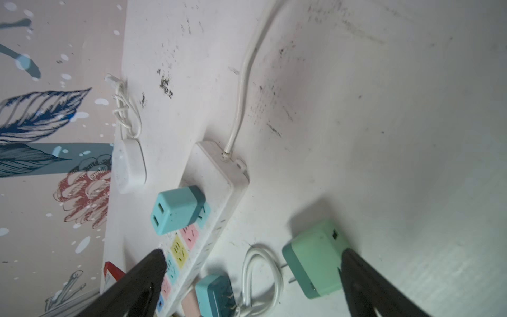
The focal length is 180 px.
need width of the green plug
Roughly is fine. 2 in.
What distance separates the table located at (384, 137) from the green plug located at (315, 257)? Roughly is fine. 4 in.
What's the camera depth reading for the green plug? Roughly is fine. 5 in.
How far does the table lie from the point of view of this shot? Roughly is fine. 5 in.
